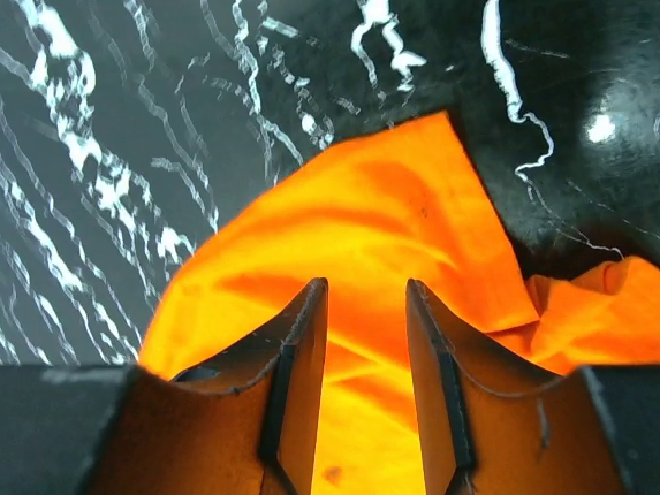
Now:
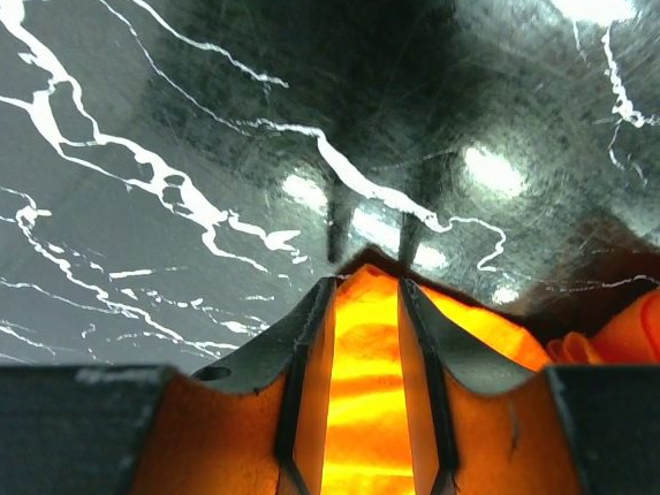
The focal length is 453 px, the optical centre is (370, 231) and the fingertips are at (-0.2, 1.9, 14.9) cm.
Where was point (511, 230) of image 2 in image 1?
[559, 149]
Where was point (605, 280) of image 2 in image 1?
[591, 238]
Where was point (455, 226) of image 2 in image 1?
[525, 122]
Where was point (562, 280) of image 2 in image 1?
[564, 220]
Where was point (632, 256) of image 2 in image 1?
[622, 224]
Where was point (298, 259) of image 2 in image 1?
[404, 87]
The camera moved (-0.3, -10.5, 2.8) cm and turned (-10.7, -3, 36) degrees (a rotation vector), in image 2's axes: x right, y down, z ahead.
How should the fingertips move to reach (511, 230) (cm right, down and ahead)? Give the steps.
Same point in image 1: (559, 149)
Lens distortion: small
With the camera's turn undone = (559, 149) rotated by (10.7, 3, -36) degrees = (481, -55)
Shift in y = -55 − 230 = -285 px
Pixels from centre = -55 − 231 = -286 px
Depth = (focal length × move down − pixels from centre × move ahead) / shift = (453 × (-10.5) − (-286) × 2.8) / (-285) = (-4756.5 − (-800.8)) / (-285) = -3955.7 / (-285) = 13.9 cm
Right of the camera = (x − centre x) × depth / focal length = (511 − 370) × 13.9 / 453 = 4.3 cm
Down from the camera = (y − centre y) × depth / focal length = (230 − 231) × 13.9 / 453 = 0.0 cm
From the fingertips = (right, down, depth) − fingertips = (4.3, 0.0, 13.9) − (-0.2, 1.9, 14.9) = (4.5, -1.9, -1.0) cm
If I closed now, would that point be between the fingertips? no
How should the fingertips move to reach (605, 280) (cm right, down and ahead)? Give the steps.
Same point in image 1: (591, 238)
Lens distortion: small
With the camera's turn undone = (591, 238) rotated by (10.7, 3, -36) degrees = (562, 8)
Shift in y = 8 − 280 = -272 px
Pixels from centre = 8 − 231 = -223 px
Depth = (focal length × move down − pixels from centre × move ahead) / shift = (453 × (-10.5) − (-223) × 2.8) / (-272) = (-4756.5 − (-624.4)) / (-272) = -4132.1 / (-272) = 15.2 cm
Right of the camera = (x − centre x) × depth / focal length = (605 − 370) × 15.2 / 453 = 7.9 cm
Down from the camera = (y − centre y) × depth / focal length = (280 − 231) × 15.2 / 453 = 1.6 cm
From the fingertips = (right, down, depth) − fingertips = (7.9, 1.6, 15.2) − (-0.2, 1.9, 14.9) = (8.1, -0.3, 0.3) cm
If I closed now, would that point be between the fingertips? no
